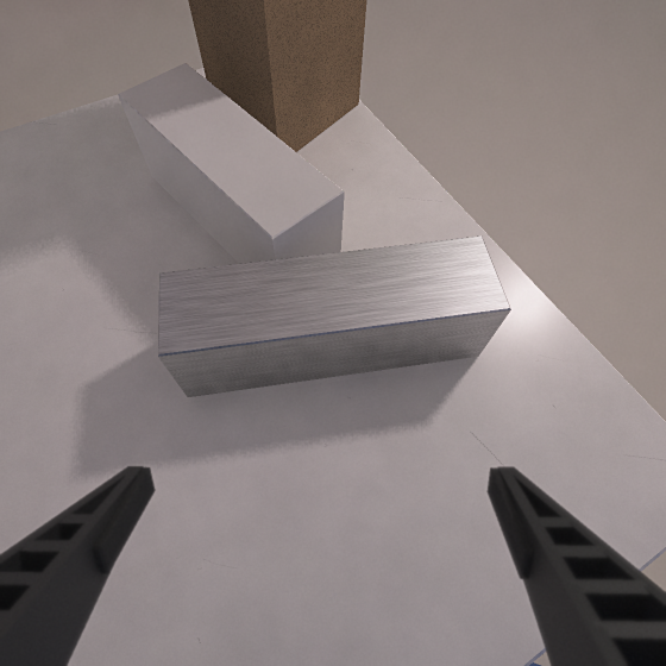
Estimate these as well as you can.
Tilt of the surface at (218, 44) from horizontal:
90°
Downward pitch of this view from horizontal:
62°
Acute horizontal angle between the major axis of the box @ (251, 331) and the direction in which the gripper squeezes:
10°
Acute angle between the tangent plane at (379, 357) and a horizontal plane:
90°
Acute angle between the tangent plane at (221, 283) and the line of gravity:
90°
